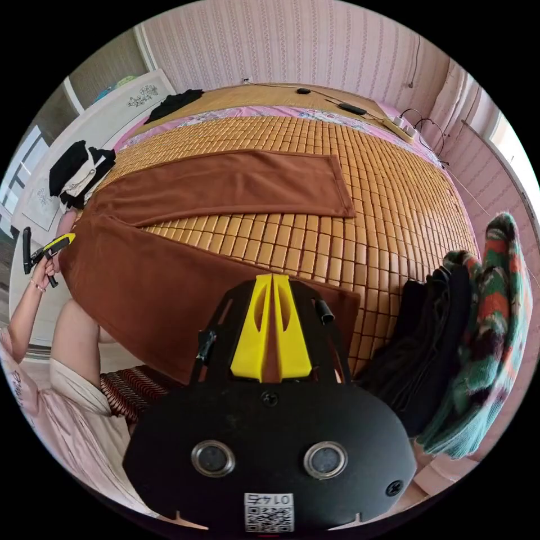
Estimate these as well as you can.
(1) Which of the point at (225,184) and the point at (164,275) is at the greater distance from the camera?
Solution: point at (225,184)
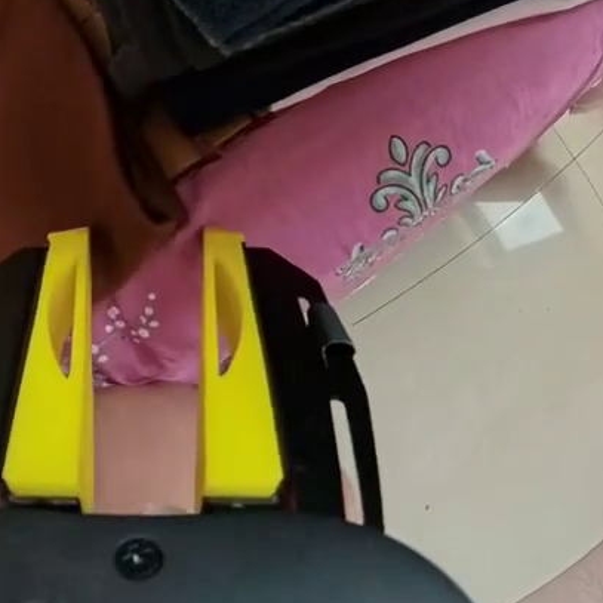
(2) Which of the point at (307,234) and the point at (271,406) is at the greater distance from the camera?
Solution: point at (307,234)
